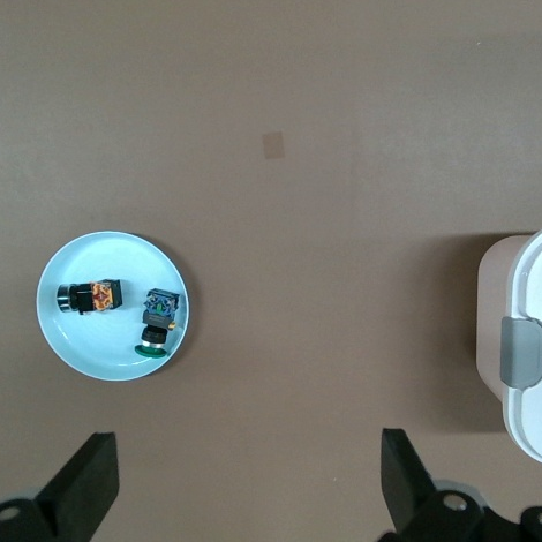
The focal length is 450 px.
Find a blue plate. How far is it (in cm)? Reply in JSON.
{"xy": [96, 343], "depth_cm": 56.0}
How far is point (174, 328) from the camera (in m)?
0.545
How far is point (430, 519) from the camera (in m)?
0.099
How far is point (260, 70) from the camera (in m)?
0.518
